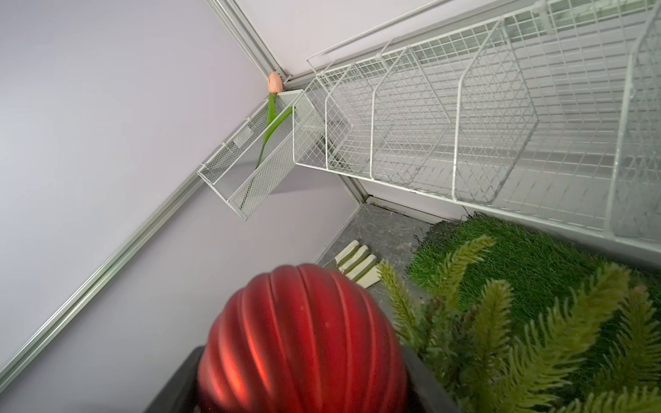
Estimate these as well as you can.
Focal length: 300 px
Depth of the spot at (316, 131) from the viewer?

That's 25.4 inches.

camera to the spot at (261, 317) distance pls

About 2.7 inches.

Based on this photo, what's the distance between the spot at (582, 73) and the spot at (329, 351)?

They're about 14.2 inches apart.

what depth is the spot at (329, 351) at

Roughly 2.7 inches.

Looking at this photo, would you say the spot at (344, 227) is nearer to the camera than the spot at (582, 73)?

No

depth from camera for the spot at (611, 113)

About 12.6 inches.

From where this photo was taken, how far away is the spot at (493, 411)?

Roughly 6.8 inches.

